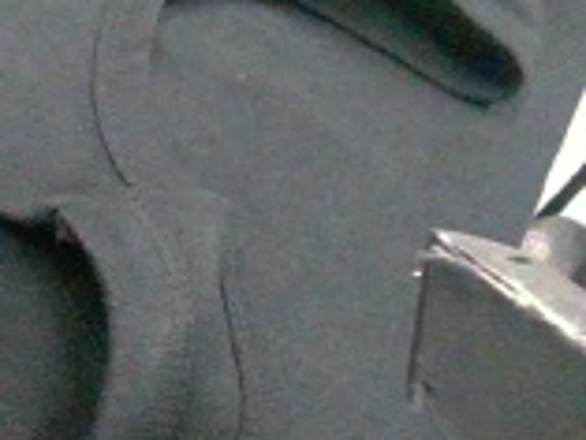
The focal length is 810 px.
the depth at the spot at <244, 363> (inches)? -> Estimated at 7.1 in.
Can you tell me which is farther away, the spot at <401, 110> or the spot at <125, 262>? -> My answer is the spot at <401, 110>.
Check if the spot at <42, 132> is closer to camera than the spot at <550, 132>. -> Yep
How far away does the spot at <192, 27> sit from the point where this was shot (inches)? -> Close to 9.3 in.
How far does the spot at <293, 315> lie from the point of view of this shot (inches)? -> I'd estimate 7.8 in.
